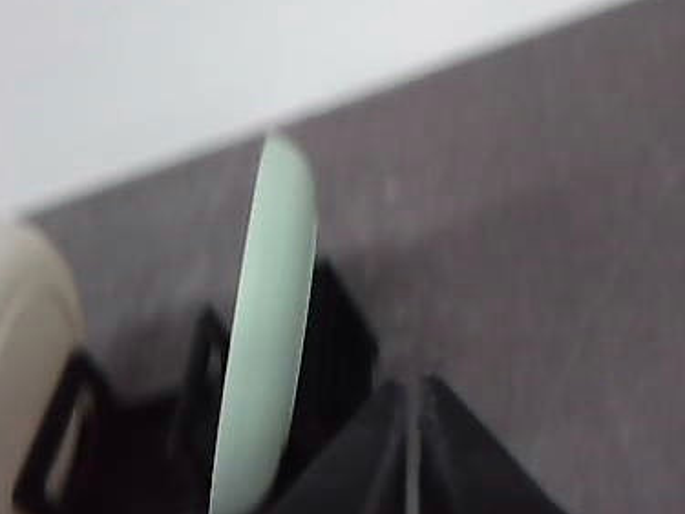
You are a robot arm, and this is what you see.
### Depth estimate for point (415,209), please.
0.619 metres.

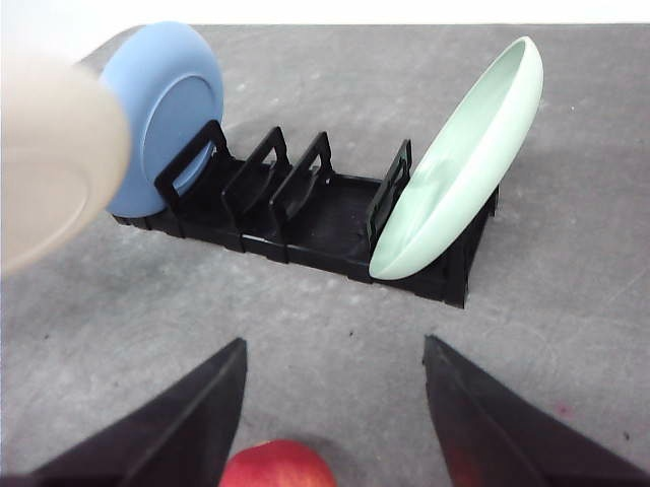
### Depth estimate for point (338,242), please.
0.432 metres.

